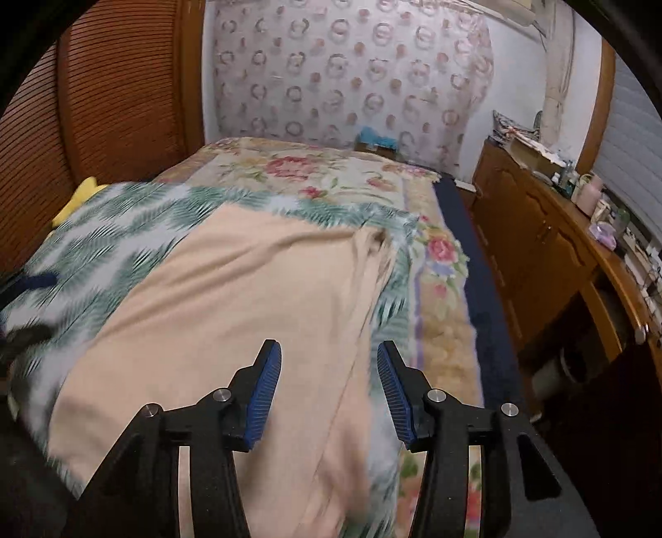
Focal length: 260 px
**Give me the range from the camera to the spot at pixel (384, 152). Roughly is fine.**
Roughly 161 cm from the viewpoint.

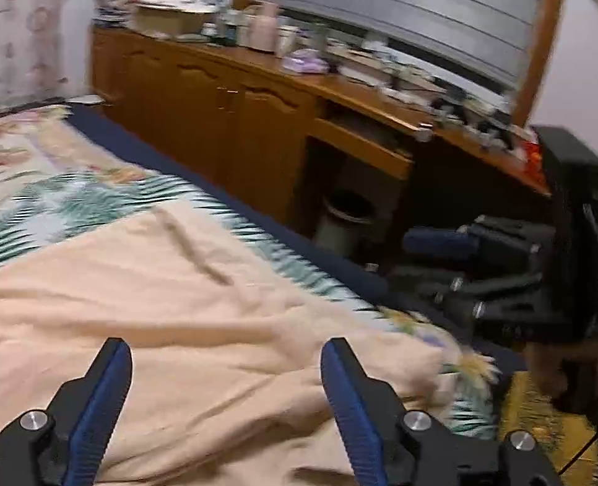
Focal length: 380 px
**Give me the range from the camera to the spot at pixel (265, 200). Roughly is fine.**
Roughly 149 cm from the viewpoint.

